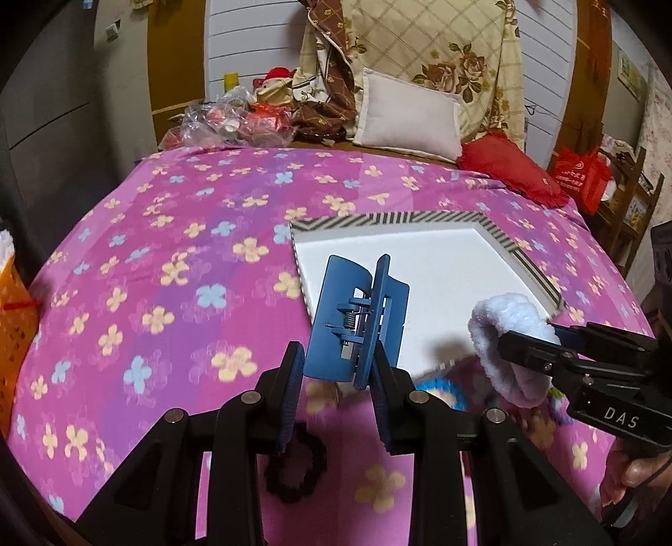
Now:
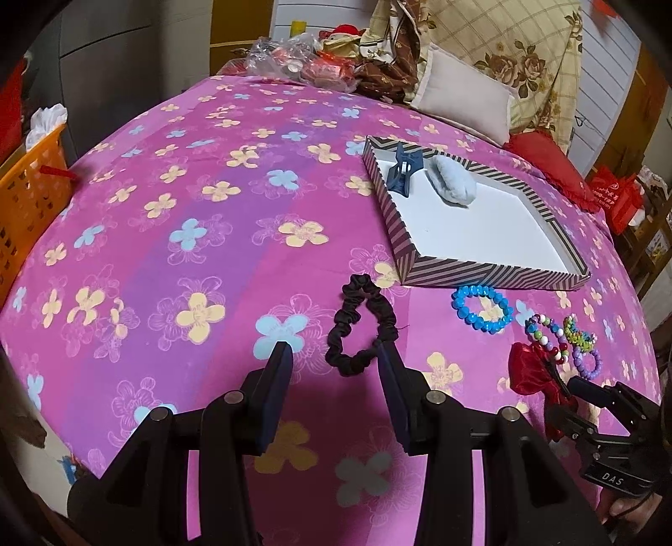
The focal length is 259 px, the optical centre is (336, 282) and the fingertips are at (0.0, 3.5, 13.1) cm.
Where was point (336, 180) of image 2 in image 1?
[263, 285]
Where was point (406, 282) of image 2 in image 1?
[336, 406]
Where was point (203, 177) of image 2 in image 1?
[141, 302]
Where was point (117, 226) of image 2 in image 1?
[80, 363]
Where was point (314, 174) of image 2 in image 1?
[241, 281]
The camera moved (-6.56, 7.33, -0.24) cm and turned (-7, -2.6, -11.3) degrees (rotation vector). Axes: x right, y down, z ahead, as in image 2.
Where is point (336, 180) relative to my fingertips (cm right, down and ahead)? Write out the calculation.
Same point in image 1: (263, 285)
Lens distortion: too large to triangulate
Estimated depth ≈ 29.0 cm
Right of the camera ≈ 0.0 cm
Down from the camera ≈ -12.0 cm
From the fingertips = (right, down, depth) - fingertips = (0.0, -12.0, 29.0) - (0.0, 3.5, 13.1) = (0.0, -15.5, 15.9) cm
Between the fingers? no
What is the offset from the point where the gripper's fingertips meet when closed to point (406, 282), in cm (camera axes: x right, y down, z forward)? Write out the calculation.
Same point in image 1: (336, 406)
Lens distortion: too large to triangulate
Estimated depth ≈ 20.8 cm
Right of the camera ≈ 5.8 cm
Down from the camera ≈ 0.1 cm
From the fingertips = (right, down, depth) - fingertips = (5.8, 0.1, 20.8) - (0.0, 3.5, 13.1) = (5.8, -3.4, 7.7) cm
Between the fingers? no
